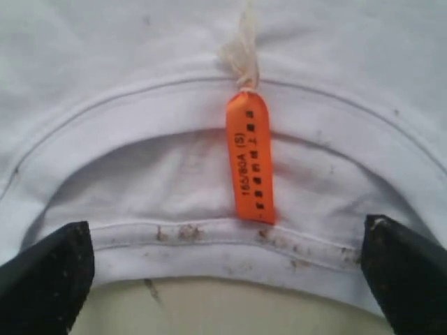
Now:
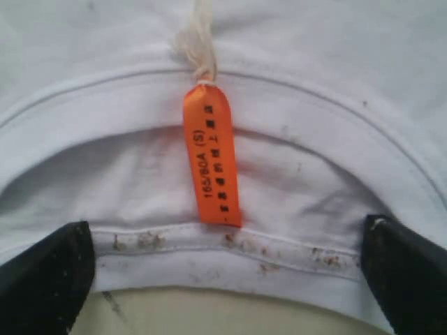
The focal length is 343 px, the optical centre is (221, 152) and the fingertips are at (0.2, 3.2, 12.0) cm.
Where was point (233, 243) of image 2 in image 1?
[266, 239]
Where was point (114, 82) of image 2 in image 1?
[164, 88]
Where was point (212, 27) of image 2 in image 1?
[256, 39]
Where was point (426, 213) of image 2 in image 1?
out of view
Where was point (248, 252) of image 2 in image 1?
[280, 248]
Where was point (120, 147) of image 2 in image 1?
[167, 147]
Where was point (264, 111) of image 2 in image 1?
[300, 117]
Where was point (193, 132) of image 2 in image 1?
[234, 135]
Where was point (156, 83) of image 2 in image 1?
[203, 90]
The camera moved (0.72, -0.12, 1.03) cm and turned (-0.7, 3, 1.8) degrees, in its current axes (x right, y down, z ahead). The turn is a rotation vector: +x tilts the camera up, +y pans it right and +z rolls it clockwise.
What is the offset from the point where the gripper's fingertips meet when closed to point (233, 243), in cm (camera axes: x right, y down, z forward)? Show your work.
Same point in image 1: (266, 239)
Lens distortion: small
With the camera's turn undone = (266, 239) rotated by (0.7, -3, -1.8) degrees = (250, 233)
Parallax in x = 250 - 233 = 17 px
Pixels from centre = 250 - 221 = 29 px
Depth = (focal length × move right - pixels from centre × move ahead) / parallax = (343 × 0.72 - 29 × 1.03) / 17 = (246.96 - 29.87) / 17 = 217.09 / 17 = 12.8 cm
Right of the camera = (x - centre x) × depth / focal length = (233 - 221) × 12.8 / 343 = 0.4 cm
Down from the camera = (y - centre y) × depth / focal length = (243 - 152) × 12.8 / 343 = 3.4 cm
From the fingertips = (right, down, depth) - fingertips = (0.4, 3.4, 12.8) - (0.2, 3.2, 12.0) = (0.2, 0.2, 0.8) cm
Is that point where the fingertips would close? maybe
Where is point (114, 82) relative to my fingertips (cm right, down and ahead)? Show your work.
Same point in image 1: (164, 88)
Lens distortion: small
With the camera's turn undone = (164, 88) rotated by (0.7, -3, -1.8) degrees = (143, 85)
Parallax in x = 143 - 114 = 29 px
Pixels from centre = 143 - 221 = -78 px
Depth = (focal length × move right - pixels from centre × move ahead) / parallax = (343 × 0.72 - (-78) × 1.03) / 29 = (246.96 - (-80.34)) / 29 = 327.3 / 29 = 11.3 cm
Right of the camera = (x - centre x) × depth / focal length = (114 - 221) × 11.3 / 343 = -3.5 cm
Down from the camera = (y - centre y) × depth / focal length = (82 - 152) × 11.3 / 343 = -2.3 cm
From the fingertips = (right, down, depth) - fingertips = (-3.5, -2.3, 11.3) - (0.2, 3.2, 12.0) = (-3.7, -5.5, -0.7) cm
Is that point where the fingertips would close? no
